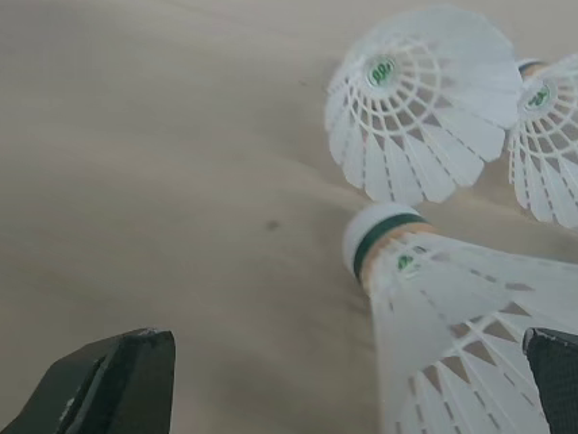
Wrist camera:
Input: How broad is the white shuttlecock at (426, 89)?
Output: 0.073 m
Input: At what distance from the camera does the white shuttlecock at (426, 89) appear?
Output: 0.184 m
